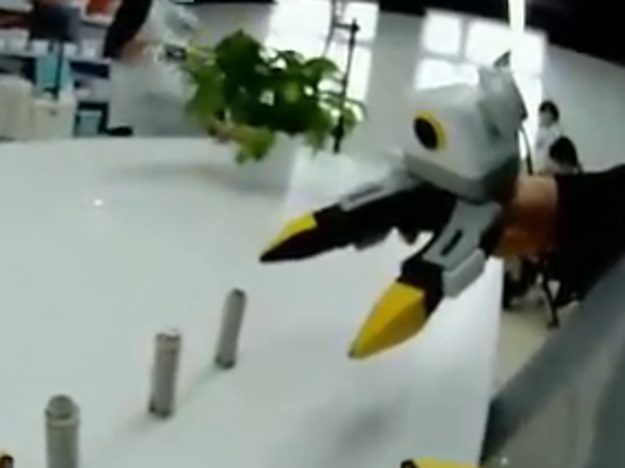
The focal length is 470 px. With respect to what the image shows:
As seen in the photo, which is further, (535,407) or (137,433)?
(535,407)

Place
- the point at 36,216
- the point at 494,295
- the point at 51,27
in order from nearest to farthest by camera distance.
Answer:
1. the point at 36,216
2. the point at 494,295
3. the point at 51,27

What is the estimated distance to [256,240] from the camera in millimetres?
638

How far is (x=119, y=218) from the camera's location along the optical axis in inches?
24.32

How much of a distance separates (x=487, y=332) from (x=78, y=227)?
1.681 ft

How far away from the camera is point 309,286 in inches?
20.33

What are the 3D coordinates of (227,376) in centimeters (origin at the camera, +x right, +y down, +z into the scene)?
(-5.8, 10.1, 31.4)

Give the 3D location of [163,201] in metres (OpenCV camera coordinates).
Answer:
(-0.252, -0.057, 0.766)

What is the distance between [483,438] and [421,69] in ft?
15.30

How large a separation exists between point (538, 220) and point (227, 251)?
37.7 cm

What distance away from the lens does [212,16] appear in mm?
5198

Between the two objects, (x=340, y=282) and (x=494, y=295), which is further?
(x=494, y=295)

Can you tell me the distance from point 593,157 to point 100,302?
471.7 centimetres

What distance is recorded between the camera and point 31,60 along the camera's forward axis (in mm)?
3951

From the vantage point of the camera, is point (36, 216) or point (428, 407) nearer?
point (428, 407)

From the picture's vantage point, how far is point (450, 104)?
10.82 inches

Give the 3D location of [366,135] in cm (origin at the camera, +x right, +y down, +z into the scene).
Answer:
(56.9, -100.3, 469.0)

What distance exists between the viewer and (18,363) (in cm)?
25.8

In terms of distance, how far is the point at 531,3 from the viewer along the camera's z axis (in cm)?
377.6

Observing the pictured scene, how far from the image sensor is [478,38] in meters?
4.21

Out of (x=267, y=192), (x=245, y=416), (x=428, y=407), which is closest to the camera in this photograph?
(x=245, y=416)

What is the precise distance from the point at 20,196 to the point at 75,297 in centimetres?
37.0

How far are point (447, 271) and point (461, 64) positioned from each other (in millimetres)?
4633
